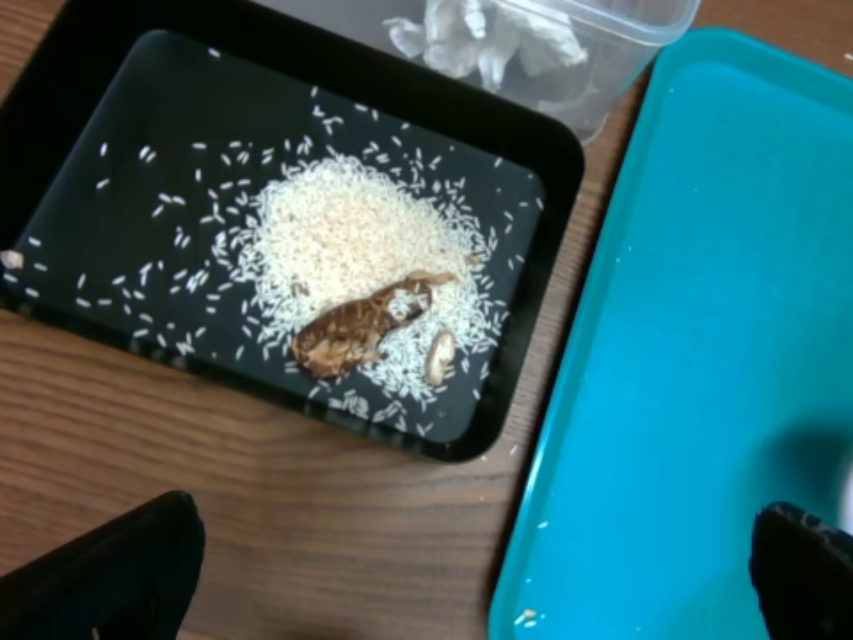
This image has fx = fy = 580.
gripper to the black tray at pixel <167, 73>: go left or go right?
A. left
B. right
A
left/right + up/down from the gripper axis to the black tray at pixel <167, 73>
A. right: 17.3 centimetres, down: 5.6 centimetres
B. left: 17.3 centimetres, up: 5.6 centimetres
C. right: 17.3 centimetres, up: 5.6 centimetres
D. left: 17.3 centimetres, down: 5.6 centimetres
B
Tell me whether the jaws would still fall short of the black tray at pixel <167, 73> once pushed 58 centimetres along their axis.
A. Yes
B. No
B
